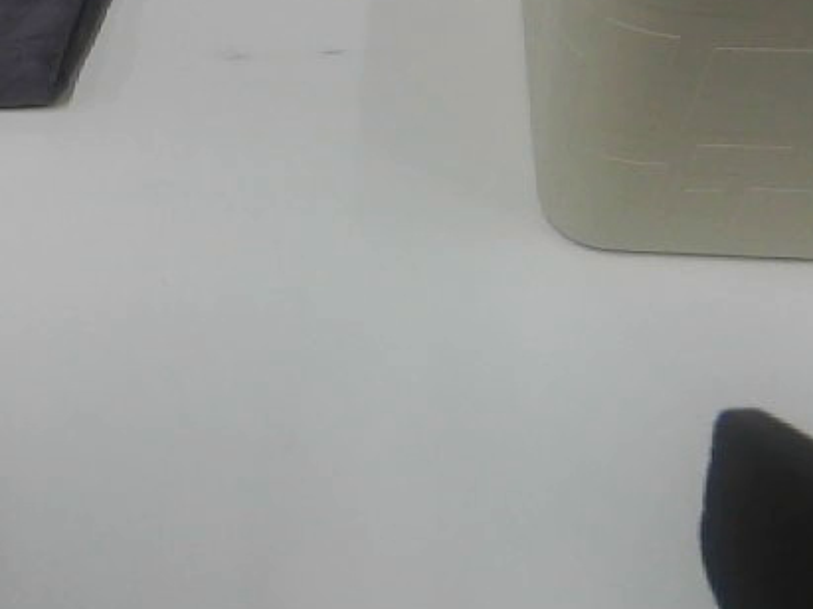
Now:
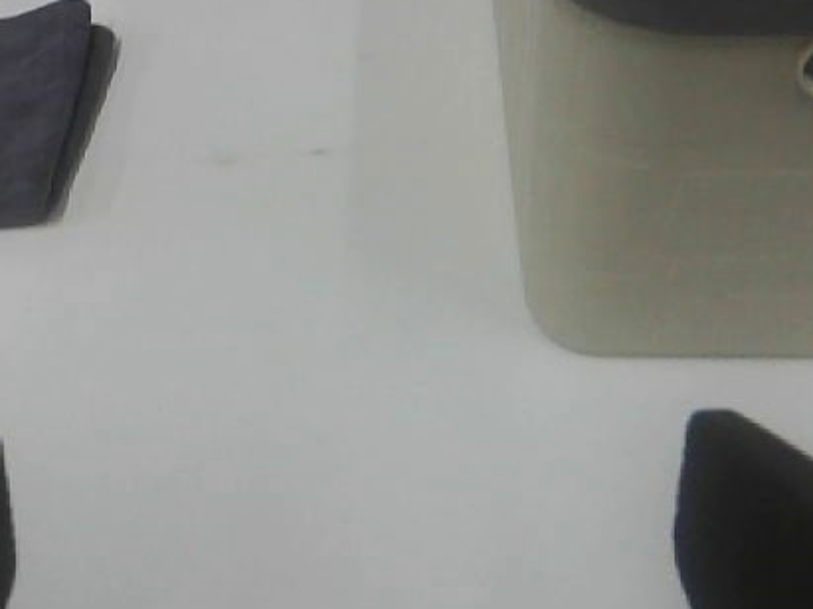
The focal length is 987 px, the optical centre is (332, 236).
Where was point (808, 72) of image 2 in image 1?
out of view
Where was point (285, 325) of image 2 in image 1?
[293, 215]
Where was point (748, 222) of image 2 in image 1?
[773, 108]
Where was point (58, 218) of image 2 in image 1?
[65, 102]
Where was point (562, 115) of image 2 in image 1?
out of view
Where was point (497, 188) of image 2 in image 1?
[512, 96]
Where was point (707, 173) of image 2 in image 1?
[737, 49]
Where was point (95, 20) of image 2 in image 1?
out of view
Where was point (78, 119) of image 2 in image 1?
[88, 10]
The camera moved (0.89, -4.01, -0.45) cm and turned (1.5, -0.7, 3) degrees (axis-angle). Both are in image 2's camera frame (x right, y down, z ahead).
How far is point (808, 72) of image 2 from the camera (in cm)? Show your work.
In image 1: out of view, so can't triangulate
Depth ≈ 30.7 cm
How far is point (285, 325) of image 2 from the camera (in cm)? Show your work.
In image 1: (293, 215)
Lens distortion: small
Without the rotation = (293, 215) rotated by (-1.5, 0.7, -3) degrees = (305, 243)
Disparity in y = 243 - 325 = -82 px
Pixels from centre = 243 - 236 = 7 px
Depth = (focal length * move down - pixels from centre * move ahead) / disparity = (987 * (-4.01) - 7 * (-0.45)) / (-82) = (-3957.87 - (-3.15)) / (-82) = -3954.72 / (-82) = 48.2 cm
